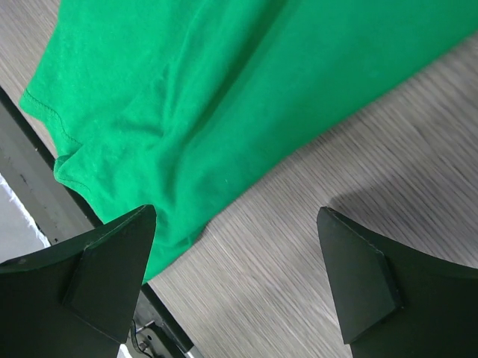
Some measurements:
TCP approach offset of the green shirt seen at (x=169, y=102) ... 2.4 in
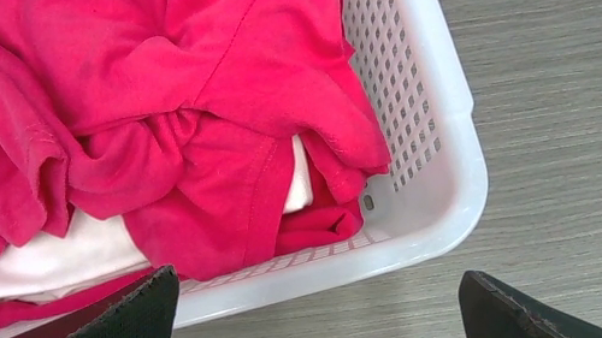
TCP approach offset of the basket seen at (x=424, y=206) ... 3.2 in
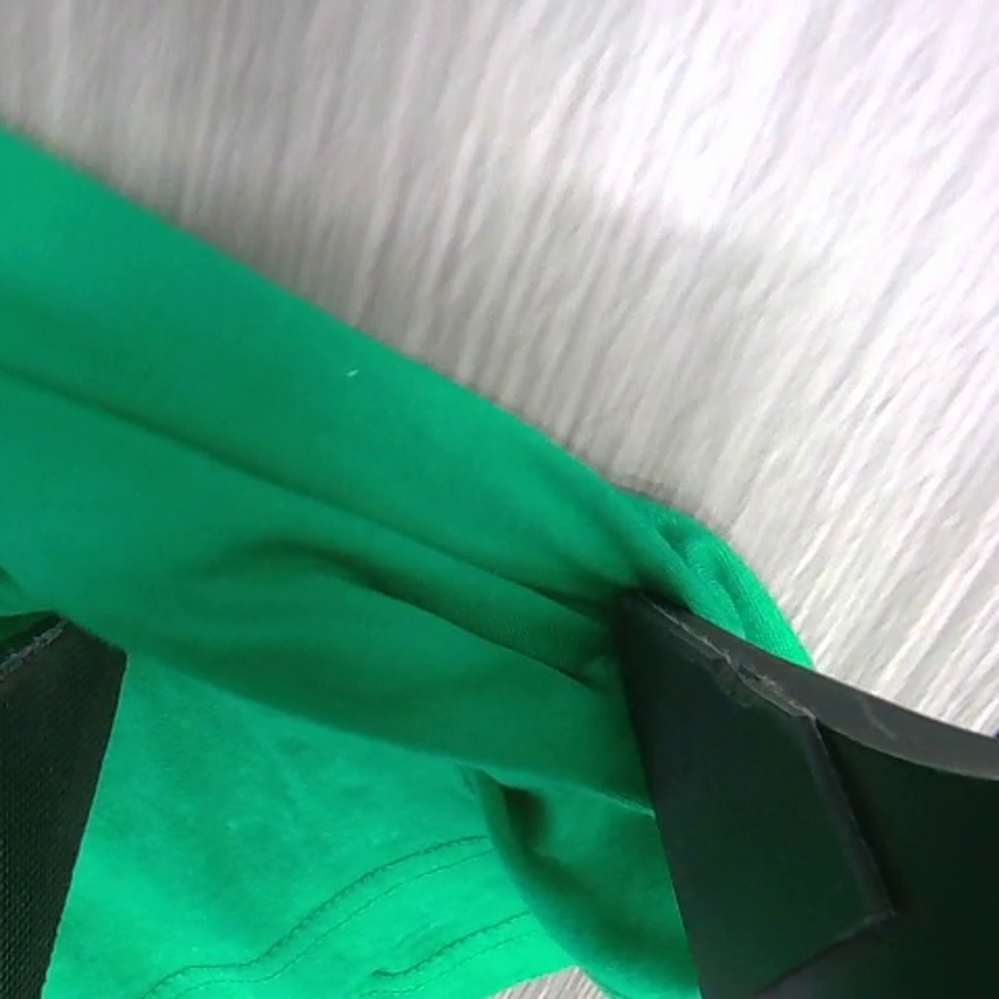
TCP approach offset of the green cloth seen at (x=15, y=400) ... 0.3 in
